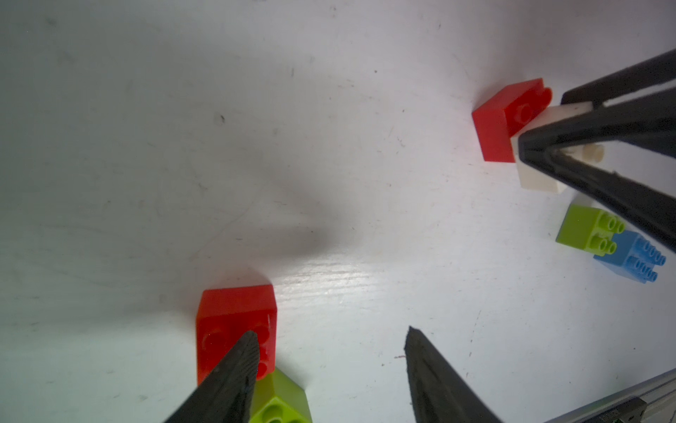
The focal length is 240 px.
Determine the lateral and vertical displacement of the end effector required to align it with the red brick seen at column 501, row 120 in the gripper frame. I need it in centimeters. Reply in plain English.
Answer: Move 9 cm right and 7 cm up to align with the red brick seen at column 501, row 120.
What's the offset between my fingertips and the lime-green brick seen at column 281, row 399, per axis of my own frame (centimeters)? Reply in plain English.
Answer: Shift 3 cm left, 4 cm down and 0 cm forward.
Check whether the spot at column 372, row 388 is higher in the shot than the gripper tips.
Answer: No.
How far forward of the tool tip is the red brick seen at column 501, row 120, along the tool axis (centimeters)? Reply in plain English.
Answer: Looks like 7 cm.
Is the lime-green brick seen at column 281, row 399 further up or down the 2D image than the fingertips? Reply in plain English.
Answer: The lime-green brick seen at column 281, row 399 is further down in the 2D image.
